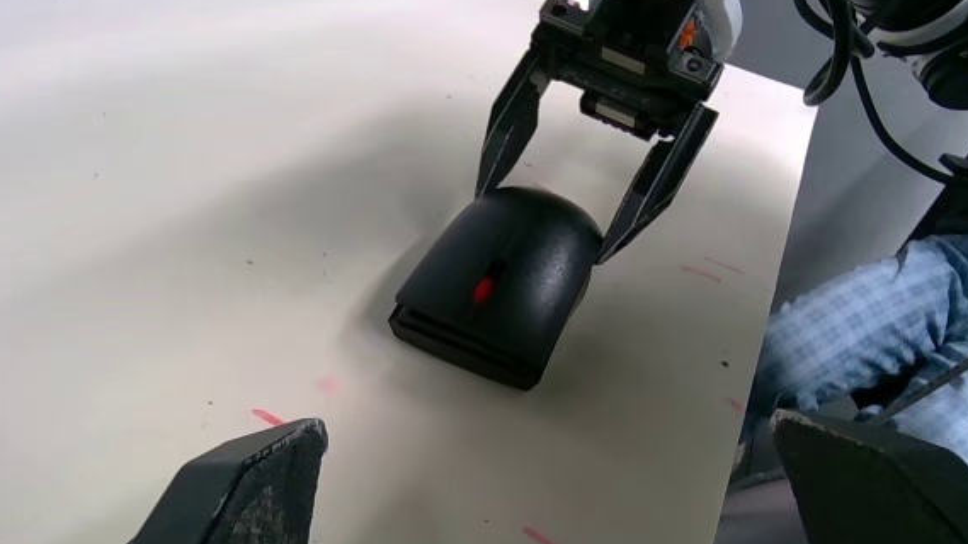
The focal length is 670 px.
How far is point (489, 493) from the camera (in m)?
0.195
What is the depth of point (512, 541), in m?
0.184
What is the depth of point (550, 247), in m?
0.252
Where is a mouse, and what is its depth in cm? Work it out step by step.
Position in the image: (489, 301)
Endpoints: (434, 244), (570, 312)
Apparent span = √((570 − 434)² + (312 − 244)²) = 152 px
Actual span ≈ 5.6 cm
Depth = focal length × actual span / apparent span = 670 × 5.6 / 152 = 24.7 cm
